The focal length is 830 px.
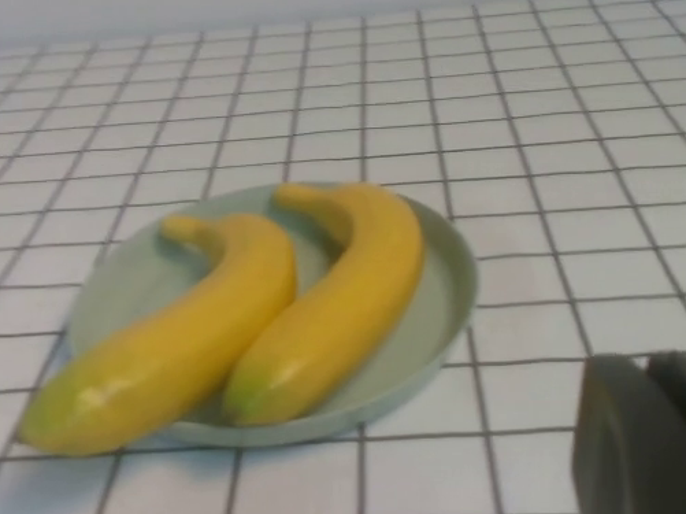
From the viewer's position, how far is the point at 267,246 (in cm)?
38.4

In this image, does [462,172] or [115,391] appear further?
[462,172]

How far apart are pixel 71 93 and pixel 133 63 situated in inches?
2.76

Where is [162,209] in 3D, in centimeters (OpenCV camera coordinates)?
(-11.1, -2.9, 50.7)

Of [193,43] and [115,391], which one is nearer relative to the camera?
[115,391]

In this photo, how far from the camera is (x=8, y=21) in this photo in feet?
2.54

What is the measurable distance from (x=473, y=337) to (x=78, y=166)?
32.1 centimetres

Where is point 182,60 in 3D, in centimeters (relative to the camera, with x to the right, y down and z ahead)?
(-14.0, -17.1, 72.5)

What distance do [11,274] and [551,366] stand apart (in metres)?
0.29

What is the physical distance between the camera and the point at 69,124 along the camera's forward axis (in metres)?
0.63

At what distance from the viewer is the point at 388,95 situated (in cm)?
62.2

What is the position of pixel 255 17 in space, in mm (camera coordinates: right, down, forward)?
(-82, -224, 778)

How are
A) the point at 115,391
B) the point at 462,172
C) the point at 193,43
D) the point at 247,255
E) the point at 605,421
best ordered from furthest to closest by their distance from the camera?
the point at 193,43 > the point at 462,172 > the point at 247,255 > the point at 115,391 > the point at 605,421

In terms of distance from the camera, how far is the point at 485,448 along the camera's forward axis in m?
0.32

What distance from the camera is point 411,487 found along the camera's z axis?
309 millimetres

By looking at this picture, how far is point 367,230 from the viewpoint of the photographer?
1.278 feet

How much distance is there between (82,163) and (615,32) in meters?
0.43

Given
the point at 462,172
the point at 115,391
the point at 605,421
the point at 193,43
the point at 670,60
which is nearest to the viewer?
the point at 605,421

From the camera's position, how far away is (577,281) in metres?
0.41

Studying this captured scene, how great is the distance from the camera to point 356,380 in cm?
35.5

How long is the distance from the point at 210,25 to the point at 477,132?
338 mm

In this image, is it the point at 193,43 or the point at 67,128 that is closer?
the point at 67,128

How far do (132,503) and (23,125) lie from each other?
0.41 meters
